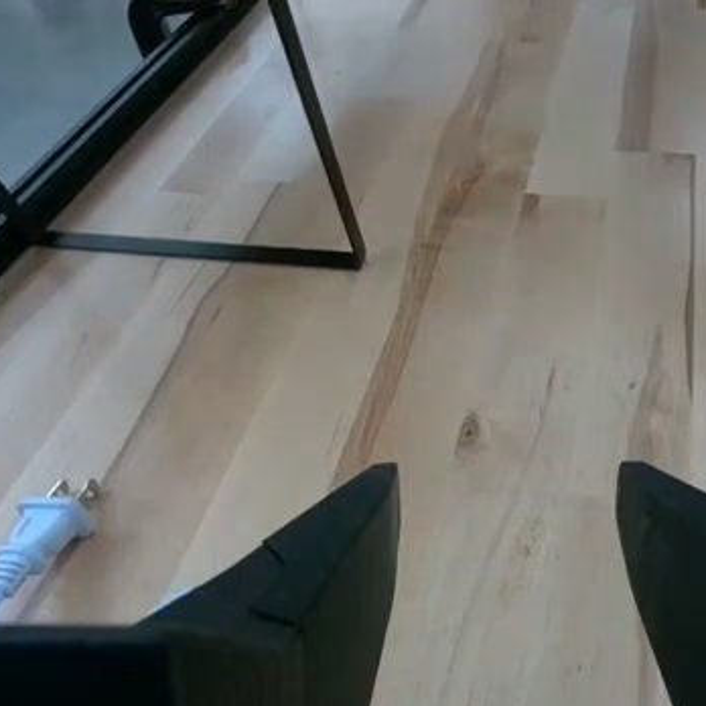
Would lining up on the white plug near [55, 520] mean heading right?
no
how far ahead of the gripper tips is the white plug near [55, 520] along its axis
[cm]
10.4 cm more.
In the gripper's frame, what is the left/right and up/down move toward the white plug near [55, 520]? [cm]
You'd move 15.2 cm to the left and 7.4 cm down.
